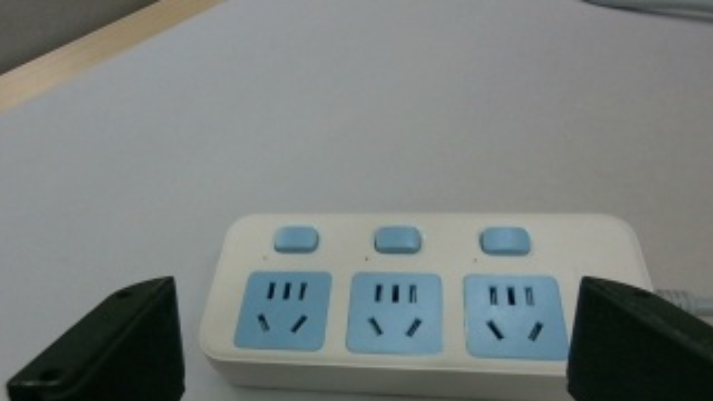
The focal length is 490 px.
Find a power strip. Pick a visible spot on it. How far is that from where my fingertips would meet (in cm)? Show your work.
Where the fingertips would meet: pixel (380, 299), depth: about 11.4 cm
Power strip: pixel (375, 304), depth: about 18.4 cm
Ahead = object depth - fingertip depth = 18.4 - 11.4 = 7.0 cm
Right of the fingertips: about 0.4 cm
Down from the fingertips: about 0.6 cm
Total distance = sqrt(ahead^2 + right^2 + down^2) = sqrt(7.0^2 + 0.4^2 + 0.6^2) = 7.0 cm
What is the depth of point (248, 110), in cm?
30.9
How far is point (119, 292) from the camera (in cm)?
9.0
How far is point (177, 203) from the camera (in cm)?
26.6
